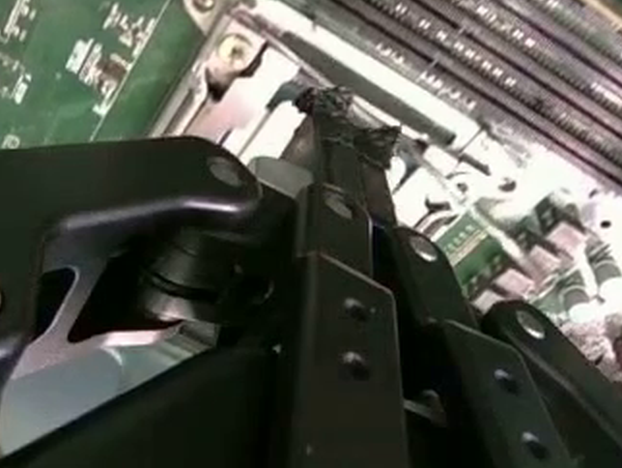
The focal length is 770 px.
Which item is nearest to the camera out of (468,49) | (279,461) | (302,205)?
(279,461)

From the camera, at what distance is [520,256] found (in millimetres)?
220

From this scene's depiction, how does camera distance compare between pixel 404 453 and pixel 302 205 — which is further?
pixel 302 205

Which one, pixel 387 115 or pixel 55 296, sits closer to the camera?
pixel 55 296

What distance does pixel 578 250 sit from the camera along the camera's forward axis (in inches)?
8.75

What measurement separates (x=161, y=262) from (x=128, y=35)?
0.10 meters

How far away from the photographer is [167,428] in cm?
7.3

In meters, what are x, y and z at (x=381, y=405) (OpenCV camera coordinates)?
(0.007, 0.017, 0.079)

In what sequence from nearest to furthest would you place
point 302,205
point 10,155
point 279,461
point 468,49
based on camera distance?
1. point 279,461
2. point 10,155
3. point 302,205
4. point 468,49

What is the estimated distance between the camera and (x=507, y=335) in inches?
4.52

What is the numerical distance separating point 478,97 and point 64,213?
128 millimetres

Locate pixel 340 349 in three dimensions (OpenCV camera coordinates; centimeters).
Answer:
(0.3, 1.2, 8.4)

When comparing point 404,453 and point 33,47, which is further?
point 33,47

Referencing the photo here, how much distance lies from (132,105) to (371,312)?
4.95 inches

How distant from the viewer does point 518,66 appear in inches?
7.27

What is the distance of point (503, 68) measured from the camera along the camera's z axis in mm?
184

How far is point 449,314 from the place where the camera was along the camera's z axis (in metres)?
0.11

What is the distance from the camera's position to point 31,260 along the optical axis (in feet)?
0.26

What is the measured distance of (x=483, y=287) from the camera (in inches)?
8.95

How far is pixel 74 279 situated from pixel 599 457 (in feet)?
0.23

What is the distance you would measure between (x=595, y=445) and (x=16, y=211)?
0.256ft

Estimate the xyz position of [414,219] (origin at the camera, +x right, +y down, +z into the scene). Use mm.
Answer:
(28, -4, 211)

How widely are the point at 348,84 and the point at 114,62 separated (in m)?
0.06
